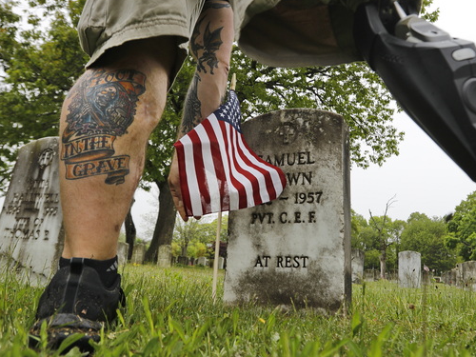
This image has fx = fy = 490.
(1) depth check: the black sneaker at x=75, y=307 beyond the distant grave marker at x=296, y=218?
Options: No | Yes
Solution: No
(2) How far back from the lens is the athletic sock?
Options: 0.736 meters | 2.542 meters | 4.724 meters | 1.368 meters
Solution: 0.736 meters
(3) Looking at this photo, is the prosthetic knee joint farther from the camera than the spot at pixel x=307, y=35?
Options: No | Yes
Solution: No
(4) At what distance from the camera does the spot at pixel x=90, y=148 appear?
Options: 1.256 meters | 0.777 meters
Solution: 0.777 meters
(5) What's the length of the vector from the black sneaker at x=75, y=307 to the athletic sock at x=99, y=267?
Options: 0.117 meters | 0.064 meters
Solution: 0.064 meters
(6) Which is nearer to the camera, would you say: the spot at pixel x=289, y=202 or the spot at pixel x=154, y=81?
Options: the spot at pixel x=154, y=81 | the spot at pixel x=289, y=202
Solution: the spot at pixel x=154, y=81
